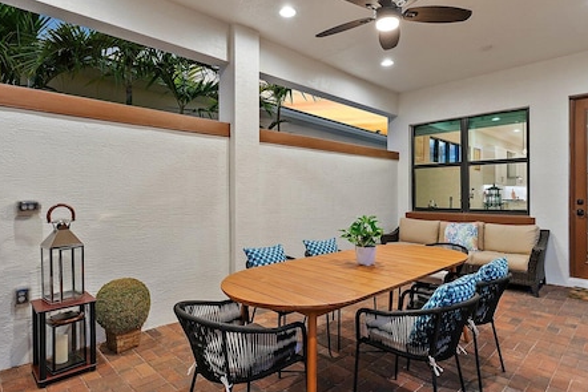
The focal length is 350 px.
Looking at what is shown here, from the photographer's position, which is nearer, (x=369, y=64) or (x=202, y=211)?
(x=202, y=211)

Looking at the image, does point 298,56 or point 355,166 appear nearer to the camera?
point 298,56

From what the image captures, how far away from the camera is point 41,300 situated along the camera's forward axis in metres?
2.66

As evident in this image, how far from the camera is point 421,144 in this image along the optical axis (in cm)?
626

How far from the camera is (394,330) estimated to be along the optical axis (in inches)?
80.1

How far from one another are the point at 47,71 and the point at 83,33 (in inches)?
22.7

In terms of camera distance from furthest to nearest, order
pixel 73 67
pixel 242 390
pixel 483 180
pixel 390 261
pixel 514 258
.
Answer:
pixel 483 180, pixel 514 258, pixel 73 67, pixel 390 261, pixel 242 390

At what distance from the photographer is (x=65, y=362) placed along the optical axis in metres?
2.61

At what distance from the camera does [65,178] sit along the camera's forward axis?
2.90 meters

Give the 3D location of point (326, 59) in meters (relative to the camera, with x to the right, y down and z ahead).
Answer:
(0.45, -1.85, 4.75)

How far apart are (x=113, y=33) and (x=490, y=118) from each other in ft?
17.0

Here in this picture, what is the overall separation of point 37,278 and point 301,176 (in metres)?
2.97

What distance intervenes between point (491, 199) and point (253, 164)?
385 centimetres

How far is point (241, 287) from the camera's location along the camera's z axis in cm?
207

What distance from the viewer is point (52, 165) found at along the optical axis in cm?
284

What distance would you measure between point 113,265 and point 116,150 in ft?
3.31

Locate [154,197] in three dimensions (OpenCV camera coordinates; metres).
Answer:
(-1.32, 0.01, 3.40)

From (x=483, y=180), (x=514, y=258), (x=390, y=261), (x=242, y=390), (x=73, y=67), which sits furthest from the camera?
(x=483, y=180)

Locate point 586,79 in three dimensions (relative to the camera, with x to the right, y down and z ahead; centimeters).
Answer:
(376, -151, 445)

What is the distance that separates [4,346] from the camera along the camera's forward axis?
2.66 metres

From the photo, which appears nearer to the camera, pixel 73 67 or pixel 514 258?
pixel 73 67

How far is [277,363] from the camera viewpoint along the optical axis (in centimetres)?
184

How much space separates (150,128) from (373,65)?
3204 mm
